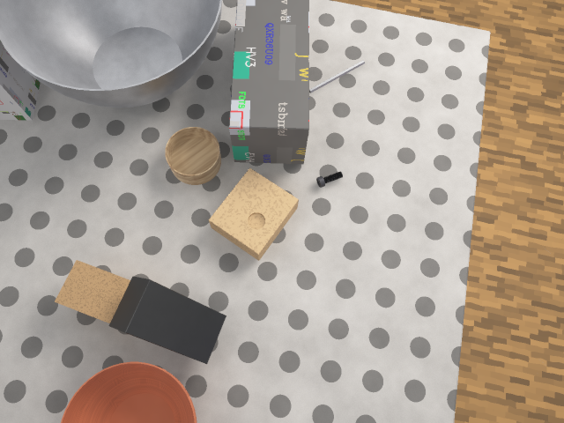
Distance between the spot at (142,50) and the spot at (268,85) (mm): 205
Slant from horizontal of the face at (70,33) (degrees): 53
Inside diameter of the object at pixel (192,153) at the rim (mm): 58
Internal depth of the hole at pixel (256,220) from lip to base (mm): 4
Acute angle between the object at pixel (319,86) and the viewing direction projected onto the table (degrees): 53
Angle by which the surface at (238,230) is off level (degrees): 0
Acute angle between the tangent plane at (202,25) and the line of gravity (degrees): 32
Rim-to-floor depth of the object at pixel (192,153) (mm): 25
